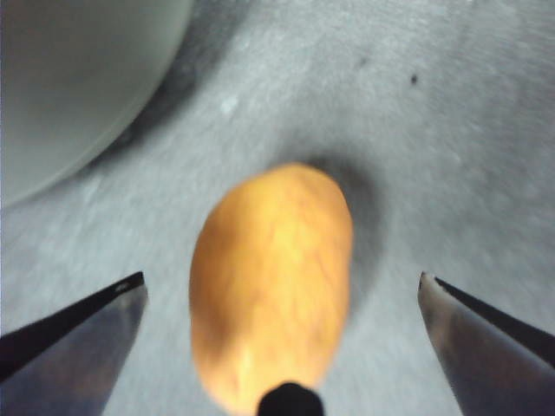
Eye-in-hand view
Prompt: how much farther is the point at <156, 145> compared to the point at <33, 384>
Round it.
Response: roughly 12 centimetres

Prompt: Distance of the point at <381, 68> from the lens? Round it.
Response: roughly 18 centimetres

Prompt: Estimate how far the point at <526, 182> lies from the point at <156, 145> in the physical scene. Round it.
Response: roughly 17 centimetres

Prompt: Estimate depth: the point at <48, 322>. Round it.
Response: roughly 9 centimetres

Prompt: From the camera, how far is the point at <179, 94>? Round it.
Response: roughly 19 centimetres

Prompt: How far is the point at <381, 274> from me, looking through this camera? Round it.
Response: roughly 18 centimetres

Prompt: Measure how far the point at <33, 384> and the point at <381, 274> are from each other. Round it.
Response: roughly 14 centimetres

